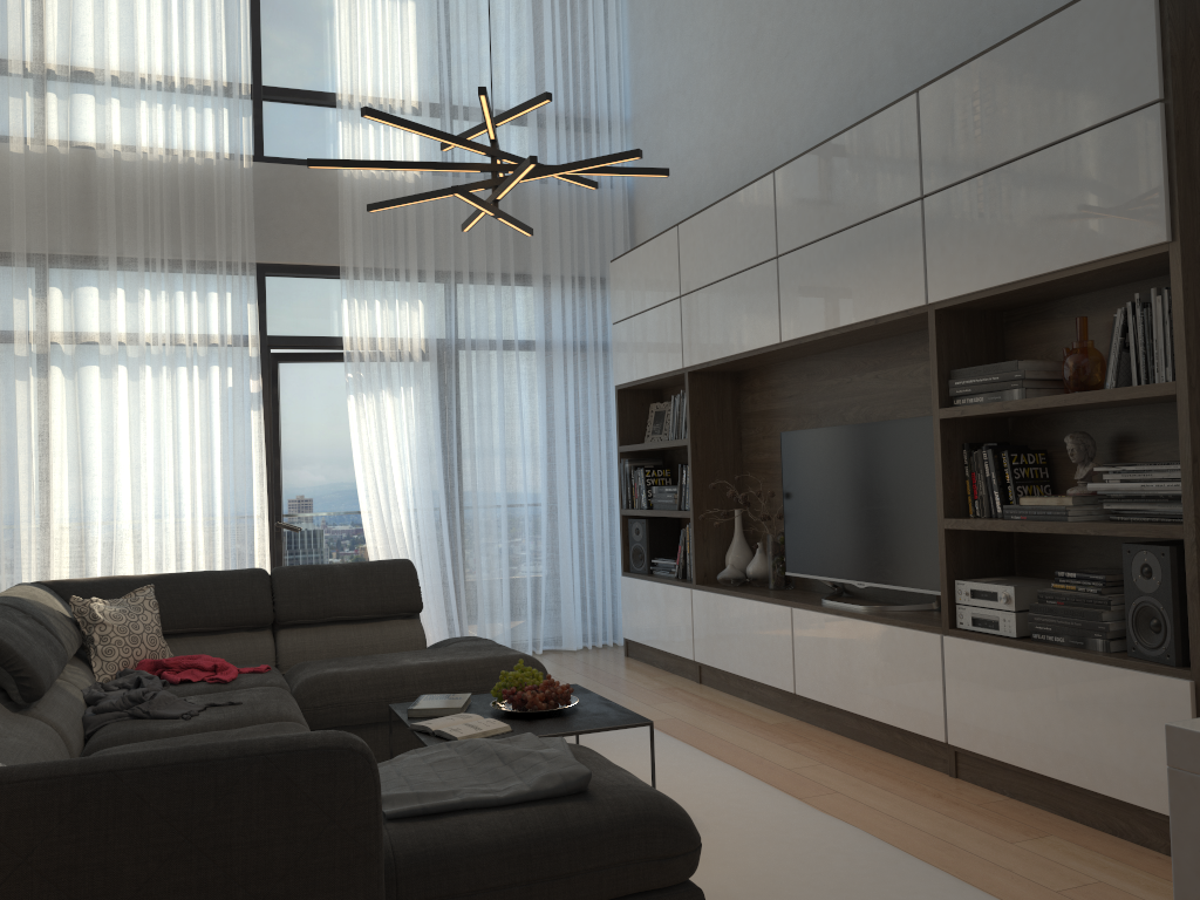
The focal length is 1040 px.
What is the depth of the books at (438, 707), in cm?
351.8
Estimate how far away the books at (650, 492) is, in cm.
623.0
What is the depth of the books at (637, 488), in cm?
648.0
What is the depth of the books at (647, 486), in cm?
629.2
